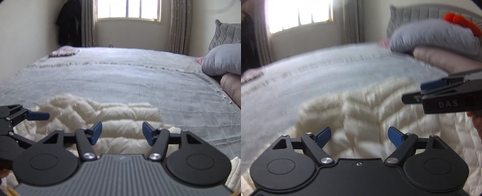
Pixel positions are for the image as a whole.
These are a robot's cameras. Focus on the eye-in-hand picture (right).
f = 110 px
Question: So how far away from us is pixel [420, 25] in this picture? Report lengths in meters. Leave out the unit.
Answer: 0.584

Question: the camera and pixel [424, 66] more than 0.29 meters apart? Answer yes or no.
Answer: yes

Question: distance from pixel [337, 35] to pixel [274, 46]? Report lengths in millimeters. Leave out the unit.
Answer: 1303

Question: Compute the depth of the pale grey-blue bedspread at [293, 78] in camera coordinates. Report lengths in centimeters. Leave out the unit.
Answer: 47.3

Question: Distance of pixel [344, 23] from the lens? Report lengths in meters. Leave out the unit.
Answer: 1.804

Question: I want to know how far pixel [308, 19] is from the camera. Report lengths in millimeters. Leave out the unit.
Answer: 1656

